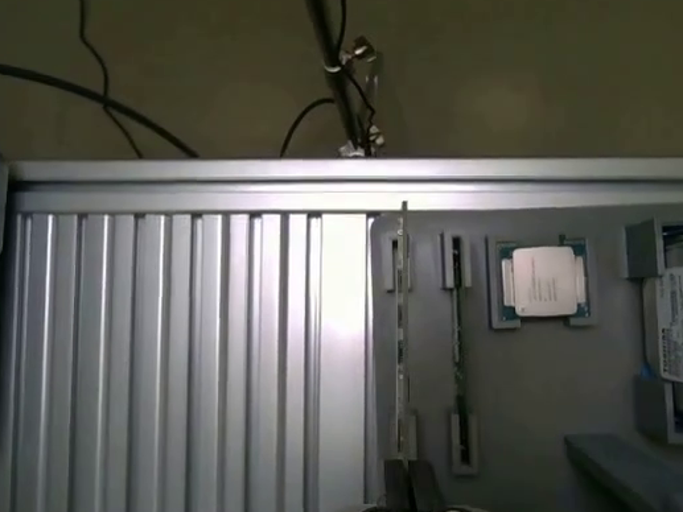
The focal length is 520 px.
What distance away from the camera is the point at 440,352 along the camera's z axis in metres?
0.329

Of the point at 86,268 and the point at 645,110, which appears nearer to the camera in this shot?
the point at 86,268

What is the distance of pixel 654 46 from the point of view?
3.805 ft

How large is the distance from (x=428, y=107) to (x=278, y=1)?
1.448ft

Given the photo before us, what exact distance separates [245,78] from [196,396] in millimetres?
1033

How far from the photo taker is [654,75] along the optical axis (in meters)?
1.151

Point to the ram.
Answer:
[400,342]

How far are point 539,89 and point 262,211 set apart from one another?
1022 millimetres

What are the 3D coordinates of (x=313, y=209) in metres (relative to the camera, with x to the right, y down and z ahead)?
(-0.018, -0.031, 0.352)

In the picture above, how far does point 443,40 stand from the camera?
121.2 centimetres

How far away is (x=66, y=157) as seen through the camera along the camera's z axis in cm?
126.5

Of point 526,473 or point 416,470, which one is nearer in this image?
point 416,470

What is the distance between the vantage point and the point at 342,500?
328 millimetres

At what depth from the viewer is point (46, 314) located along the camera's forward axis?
36.1cm

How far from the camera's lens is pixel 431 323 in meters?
0.332

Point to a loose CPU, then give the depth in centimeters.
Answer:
[544,283], 31.4 centimeters

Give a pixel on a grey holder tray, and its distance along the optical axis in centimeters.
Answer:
[539, 407], 31.8 centimeters

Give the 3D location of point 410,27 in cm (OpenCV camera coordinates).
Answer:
(16.1, -53.2, 122.4)

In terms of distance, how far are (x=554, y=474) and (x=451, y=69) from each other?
1059 mm
